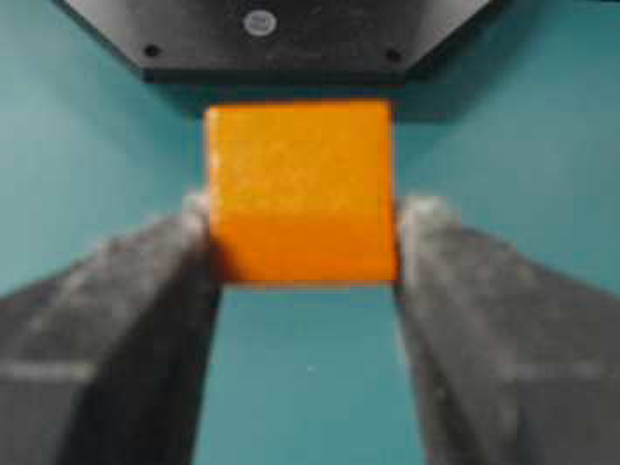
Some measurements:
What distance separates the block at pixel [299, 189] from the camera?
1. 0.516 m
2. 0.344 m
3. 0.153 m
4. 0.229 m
3
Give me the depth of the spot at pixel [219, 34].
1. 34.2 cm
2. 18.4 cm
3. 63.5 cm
1
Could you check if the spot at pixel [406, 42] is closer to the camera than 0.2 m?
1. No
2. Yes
1
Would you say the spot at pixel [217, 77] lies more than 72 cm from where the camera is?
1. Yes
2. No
2
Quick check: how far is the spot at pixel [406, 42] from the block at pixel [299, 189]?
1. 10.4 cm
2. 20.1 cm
2
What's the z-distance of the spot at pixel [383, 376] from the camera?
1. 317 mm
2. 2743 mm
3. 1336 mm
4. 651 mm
1
